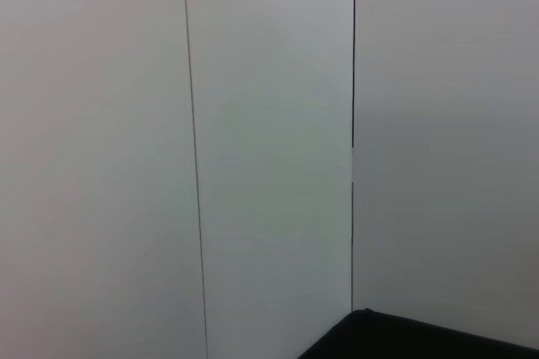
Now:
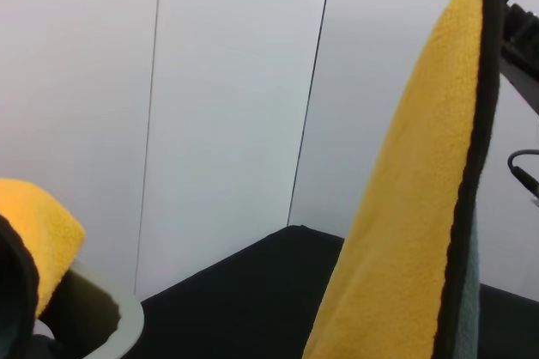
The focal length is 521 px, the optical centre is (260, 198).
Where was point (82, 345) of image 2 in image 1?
out of view
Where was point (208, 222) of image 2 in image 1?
[271, 332]
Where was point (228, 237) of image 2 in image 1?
[293, 340]
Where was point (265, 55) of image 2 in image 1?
[302, 165]
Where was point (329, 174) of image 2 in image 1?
[384, 257]
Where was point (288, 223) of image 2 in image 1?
[352, 309]
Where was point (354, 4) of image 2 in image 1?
[381, 97]
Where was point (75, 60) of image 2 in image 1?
[130, 236]
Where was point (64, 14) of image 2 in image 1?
[117, 202]
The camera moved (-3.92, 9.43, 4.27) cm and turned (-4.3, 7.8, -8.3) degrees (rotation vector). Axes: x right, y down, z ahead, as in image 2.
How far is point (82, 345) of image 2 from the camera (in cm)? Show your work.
Match in image 1: out of view, so can't triangulate
Depth by eye ~ 24.8 cm
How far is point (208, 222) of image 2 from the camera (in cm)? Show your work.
Match in image 1: (271, 332)
Lens distortion: small
With the camera's turn undone = (271, 332) rotated by (4.3, -7.8, 8.3) degrees = (184, 287)
Parallax in y = 287 - 222 = 65 px
Pixels from centre = 287 - 198 = 89 px
Depth = (focal length * move down - pixels from centre * move ahead) / parallax = (521 * 9.43 - 89 * 4.27) / 65 = (4913.03 - 380.03) / 65 = 4533 / 65 = 69.7 cm
